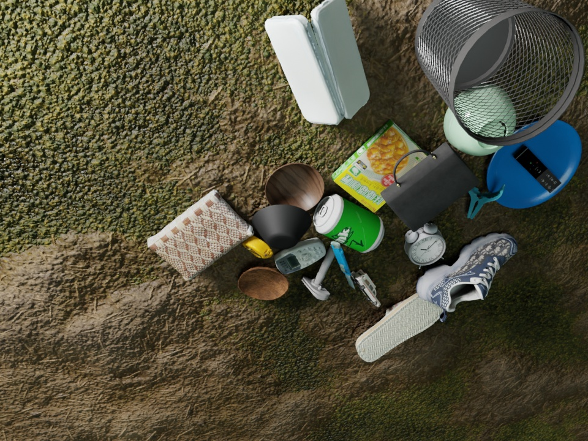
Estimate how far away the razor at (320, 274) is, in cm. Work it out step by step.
Edge pixels: (333, 252), (304, 285)
True size across the view: about 9.9 cm
Apparent size = sqrt((333 - 304)^2 + (285 - 252)^2) = 44 px
Focal length: about 560 px
Depth = focal length * true size / apparent size = 560 * 9.9 / 44 = 126.0 cm
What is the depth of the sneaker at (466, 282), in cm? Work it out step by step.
Edge pixels: (421, 298), (513, 237)
True size across the view: about 26.1 cm
Apparent size = sqrt((513 - 421)^2 + (298 - 237)^2) = 110 px
Depth = focal length * true size / apparent size = 560 * 26.1 / 110 = 132.9 cm
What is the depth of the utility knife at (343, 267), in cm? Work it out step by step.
Edge pixels: (333, 240), (353, 289)
True size across the view: about 11.8 cm
Apparent size = sqrt((353 - 333)^2 + (289 - 240)^2) = 53 px
Depth = focal length * true size / apparent size = 560 * 11.8 / 53 = 124.7 cm
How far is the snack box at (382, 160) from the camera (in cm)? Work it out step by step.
Edge pixels: (409, 136), (351, 196)
True size across the view: about 17.0 cm
Apparent size = sqrt((409 - 351)^2 + (196 - 136)^2) = 83 px
Depth = focal length * true size / apparent size = 560 * 17.0 / 83 = 114.7 cm
